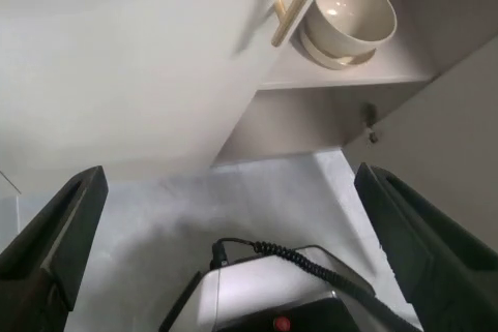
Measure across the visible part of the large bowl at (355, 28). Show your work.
Actual span: about 13.8 cm
Opposite edges: (308, 28), (396, 28)
Span in pixels = 396 - 308 = 88 px
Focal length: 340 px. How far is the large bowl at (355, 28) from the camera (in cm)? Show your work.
Depth = focal length * actual span / span in pixels = 340 * 13.8 / 88 = 53.3 cm
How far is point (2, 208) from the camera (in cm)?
62.9
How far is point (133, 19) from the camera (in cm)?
29.7
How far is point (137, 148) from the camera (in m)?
0.555
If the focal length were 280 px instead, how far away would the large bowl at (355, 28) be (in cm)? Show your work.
Depth = focal length * actual span / span in pixels = 280 * 13.8 / 88 = 43.9 cm
